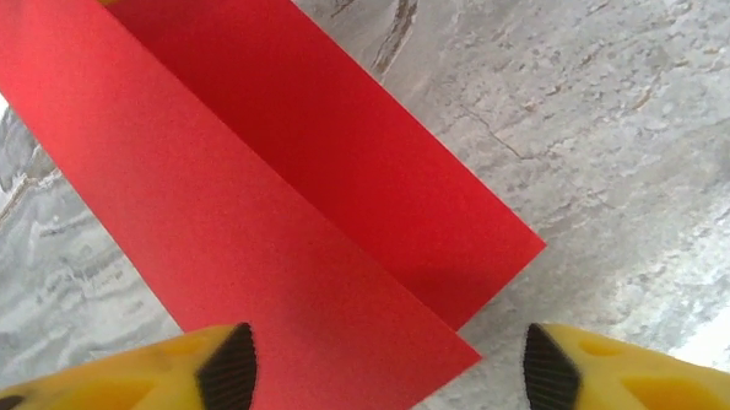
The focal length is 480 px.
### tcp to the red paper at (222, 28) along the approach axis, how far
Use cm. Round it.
around 8 cm

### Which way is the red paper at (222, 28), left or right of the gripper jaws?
left

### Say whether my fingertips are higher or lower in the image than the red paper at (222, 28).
lower

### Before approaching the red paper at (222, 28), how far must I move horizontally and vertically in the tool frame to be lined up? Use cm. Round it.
left by 5 cm and up by 5 cm

